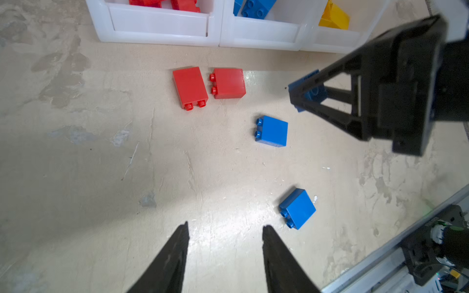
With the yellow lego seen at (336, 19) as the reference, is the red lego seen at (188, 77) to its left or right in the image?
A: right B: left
B
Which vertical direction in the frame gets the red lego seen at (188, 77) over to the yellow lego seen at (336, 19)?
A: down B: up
B
